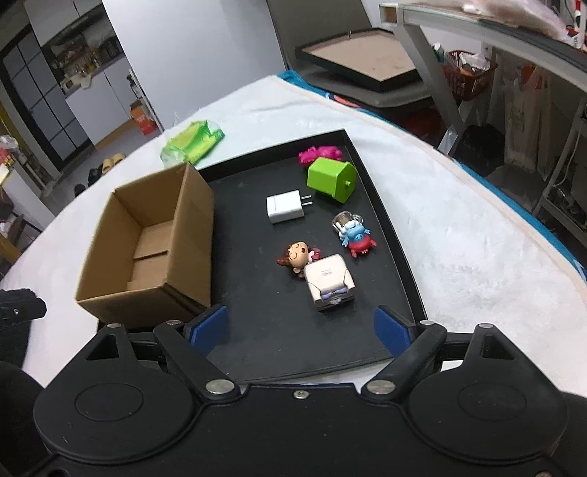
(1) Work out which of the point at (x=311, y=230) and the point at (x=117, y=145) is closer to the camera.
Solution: point at (x=311, y=230)
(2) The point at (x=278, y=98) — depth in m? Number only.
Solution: 0.604
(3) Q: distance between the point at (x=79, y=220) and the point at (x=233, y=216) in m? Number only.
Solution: 0.504
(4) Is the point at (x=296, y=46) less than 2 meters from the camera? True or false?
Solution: true
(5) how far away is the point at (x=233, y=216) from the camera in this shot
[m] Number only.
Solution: 0.387
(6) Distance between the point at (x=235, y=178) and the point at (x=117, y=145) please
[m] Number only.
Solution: 2.259
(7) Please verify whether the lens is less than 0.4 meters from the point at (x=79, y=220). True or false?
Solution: false
